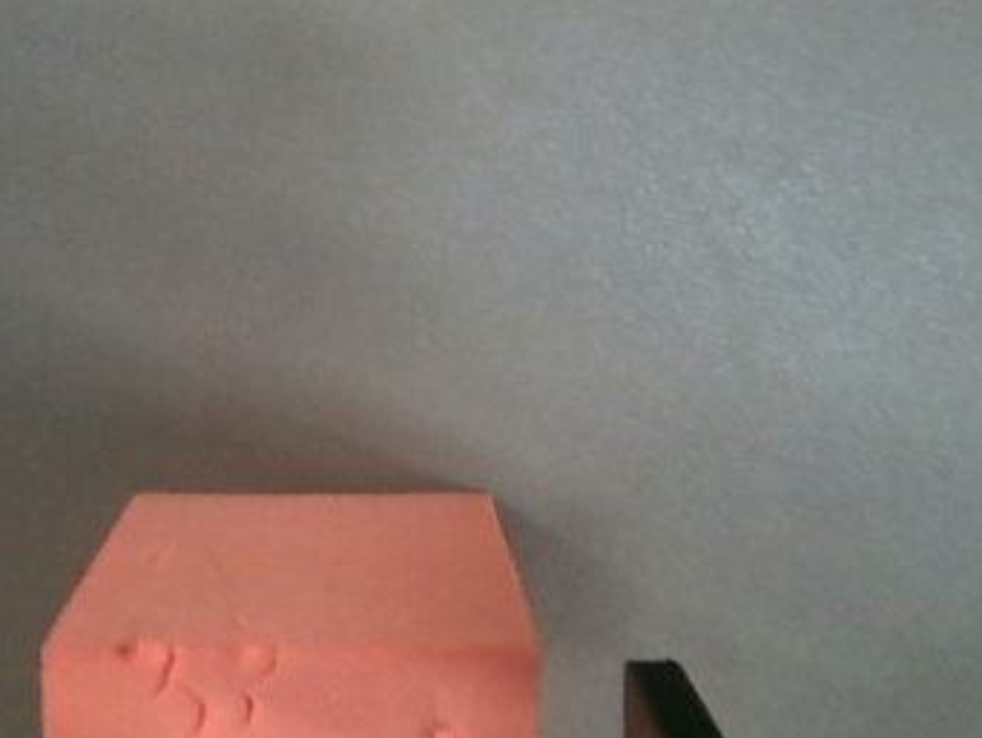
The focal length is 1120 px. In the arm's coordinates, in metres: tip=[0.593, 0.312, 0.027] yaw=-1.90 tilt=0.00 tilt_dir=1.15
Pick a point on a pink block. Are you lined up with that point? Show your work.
Pink block: at (291, 682)
Where the gripper would land: (298, 676)
Offset right in the image ~ 0.001 m
Offset up in the image ~ 0.013 m
Image right, in the arm's axes = (cos(yaw), sin(yaw)) = (cos(-1.90), sin(-1.90)) = (-0.323, -0.946)
Image up, in the arm's axes = (-sin(yaw), cos(yaw)) = (0.946, -0.323)
Move = offset right * image right + offset up * image up = 0.001 * (-0.323, -0.946) + 0.013 * (0.946, -0.323) = (0.012, -0.005) m
Target = tip + move = (0.593, 0.312) + (0.012, -0.005) = (0.605, 0.307) m
Distance to move = sqrt(0.012**2 + (-0.005)**2) = 0.013 m
Lined up (within 0.02 m)? 0.013 < 0.02, so yes
